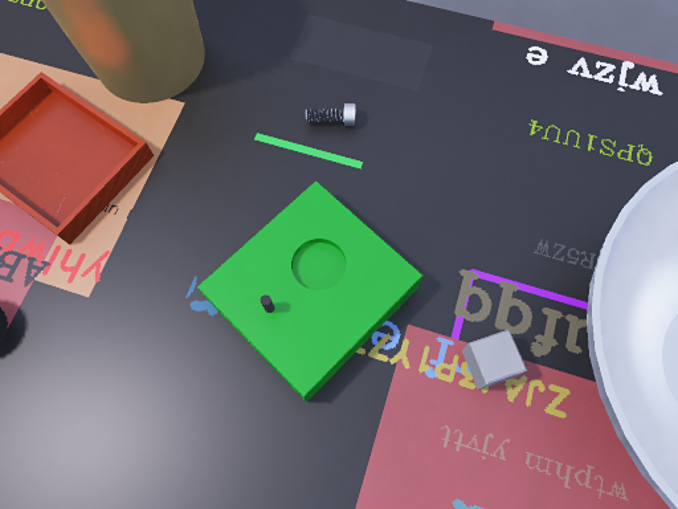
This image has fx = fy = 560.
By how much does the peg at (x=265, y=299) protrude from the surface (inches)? 0.5
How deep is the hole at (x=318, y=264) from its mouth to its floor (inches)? 0.2
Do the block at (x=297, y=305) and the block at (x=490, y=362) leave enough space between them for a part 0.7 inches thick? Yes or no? Yes.
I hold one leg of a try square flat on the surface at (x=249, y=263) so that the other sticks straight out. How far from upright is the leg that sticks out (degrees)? 0
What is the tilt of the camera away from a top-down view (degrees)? 21
